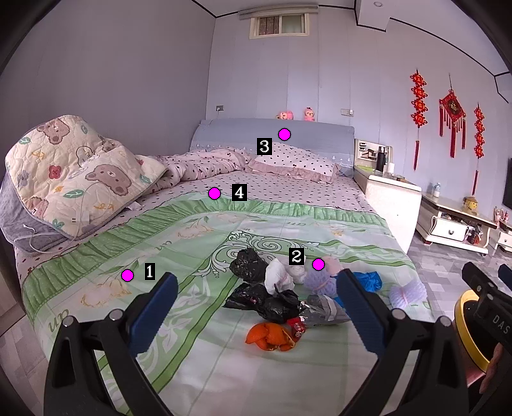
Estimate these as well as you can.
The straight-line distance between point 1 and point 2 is 0.447 metres.
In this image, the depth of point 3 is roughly 2.032 metres.
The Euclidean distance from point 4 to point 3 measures 1.398 metres.
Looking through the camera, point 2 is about 0.456 metres away.
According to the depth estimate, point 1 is 0.350 metres from the camera.
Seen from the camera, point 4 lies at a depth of 1.009 metres.
